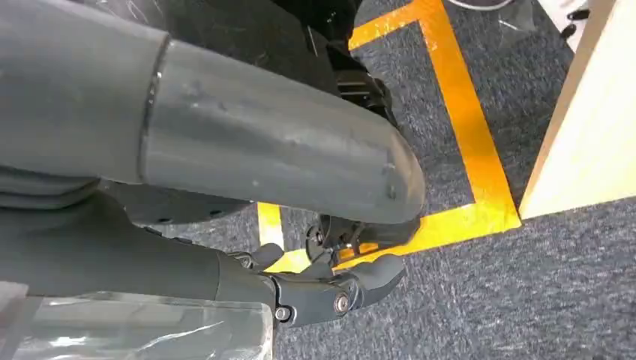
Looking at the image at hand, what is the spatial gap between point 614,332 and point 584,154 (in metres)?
0.335

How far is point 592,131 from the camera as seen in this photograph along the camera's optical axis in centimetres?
27.8

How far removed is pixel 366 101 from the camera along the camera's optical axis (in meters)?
0.276

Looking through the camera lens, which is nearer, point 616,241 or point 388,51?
point 616,241

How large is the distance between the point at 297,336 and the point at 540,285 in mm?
455

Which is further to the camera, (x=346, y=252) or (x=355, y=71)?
(x=346, y=252)

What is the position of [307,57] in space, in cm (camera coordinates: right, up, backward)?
(-0.8, 9.0, -23.3)

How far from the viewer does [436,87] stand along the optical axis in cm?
70.8

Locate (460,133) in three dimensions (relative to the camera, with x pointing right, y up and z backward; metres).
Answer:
(0.287, 0.098, -0.655)

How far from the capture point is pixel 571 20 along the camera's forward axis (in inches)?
25.05

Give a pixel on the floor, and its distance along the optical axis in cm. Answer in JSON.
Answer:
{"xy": [525, 285], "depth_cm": 53.3}

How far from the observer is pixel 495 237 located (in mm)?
572

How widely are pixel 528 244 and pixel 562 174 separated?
228 millimetres

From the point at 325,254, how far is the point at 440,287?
23.1 centimetres

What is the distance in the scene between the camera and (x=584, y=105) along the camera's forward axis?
23.5 centimetres

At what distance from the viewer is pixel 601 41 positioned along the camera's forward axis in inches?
6.92

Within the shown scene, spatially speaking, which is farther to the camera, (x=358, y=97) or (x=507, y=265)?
(x=507, y=265)

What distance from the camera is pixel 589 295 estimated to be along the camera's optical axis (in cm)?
49.6
